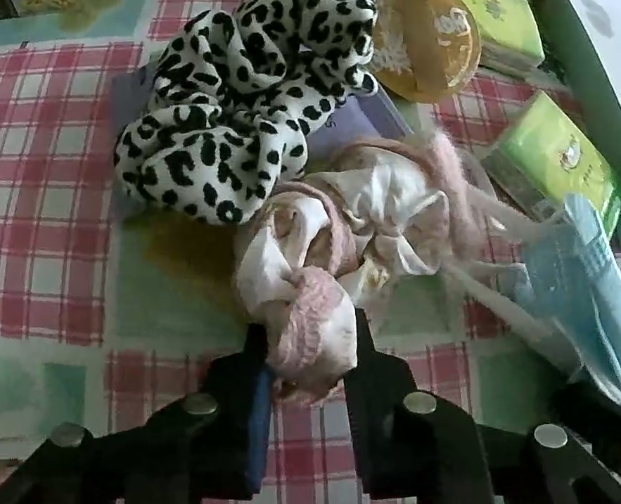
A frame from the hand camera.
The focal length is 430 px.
Q: Could you estimate how far the surface at [224, 382] is from the camera?
A: 49 mm
B: 90 mm
C: 26 mm
A: B
Q: Which of the surface at [1, 163] and the surface at [230, 178] is at the front, depth-wise?
A: the surface at [230, 178]
B: the surface at [1, 163]
A: A
Q: Roughly how far is the surface at [534, 80] from the surface at [230, 178] in the actual scene?
A: 362 mm
B: 178 mm
C: 87 mm
D: 43 mm
A: B
Q: i need the depth for the surface at [607, 139]
A: 244 mm
B: 172 mm
A: B
Q: Check whether the distance from the camera to the surface at [308, 391] exceeds 200 mm.
A: No
B: Yes
A: A
Q: How far away from the viewer does the surface at [101, 446] sit?
A: 70 mm
B: 33 mm
A: A
